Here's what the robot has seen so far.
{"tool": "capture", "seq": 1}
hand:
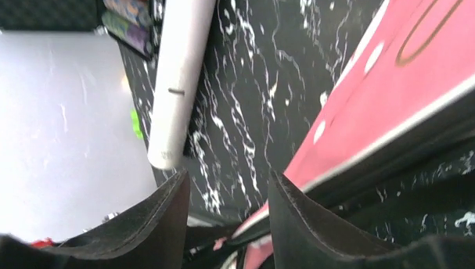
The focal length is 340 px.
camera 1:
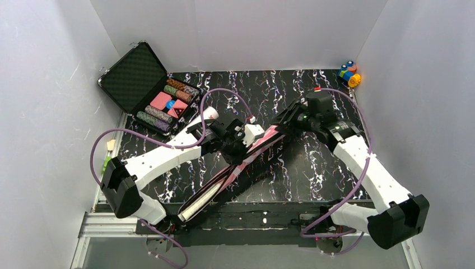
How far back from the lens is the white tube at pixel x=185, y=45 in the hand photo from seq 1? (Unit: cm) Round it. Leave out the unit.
47
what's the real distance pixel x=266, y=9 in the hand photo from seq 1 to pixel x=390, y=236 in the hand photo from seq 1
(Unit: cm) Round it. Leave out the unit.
29
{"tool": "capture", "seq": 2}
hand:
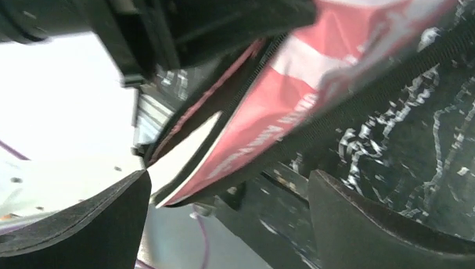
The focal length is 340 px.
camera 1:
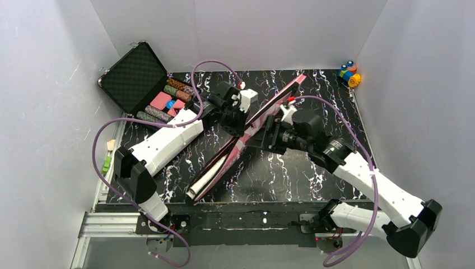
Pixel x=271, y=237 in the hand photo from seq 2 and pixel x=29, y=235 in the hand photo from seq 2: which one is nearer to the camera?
pixel x=29, y=235 in the hand photo from seq 2
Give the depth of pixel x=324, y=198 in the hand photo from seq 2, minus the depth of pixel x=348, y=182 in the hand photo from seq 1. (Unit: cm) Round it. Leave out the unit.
-2
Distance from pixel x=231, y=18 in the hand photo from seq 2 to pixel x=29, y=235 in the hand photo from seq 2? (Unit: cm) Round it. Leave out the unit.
13
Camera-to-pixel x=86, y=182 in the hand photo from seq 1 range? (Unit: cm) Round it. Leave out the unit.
78
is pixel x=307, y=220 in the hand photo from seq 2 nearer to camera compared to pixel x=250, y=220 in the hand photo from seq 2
yes
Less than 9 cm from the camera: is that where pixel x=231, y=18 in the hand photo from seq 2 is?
no
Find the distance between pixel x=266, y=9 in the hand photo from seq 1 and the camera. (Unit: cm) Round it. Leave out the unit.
40
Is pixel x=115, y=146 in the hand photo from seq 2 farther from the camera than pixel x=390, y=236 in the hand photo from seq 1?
yes
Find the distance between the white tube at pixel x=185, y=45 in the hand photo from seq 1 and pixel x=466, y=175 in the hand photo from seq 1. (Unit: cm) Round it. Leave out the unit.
36
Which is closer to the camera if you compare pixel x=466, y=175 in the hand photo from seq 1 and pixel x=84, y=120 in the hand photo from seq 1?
pixel x=466, y=175 in the hand photo from seq 1
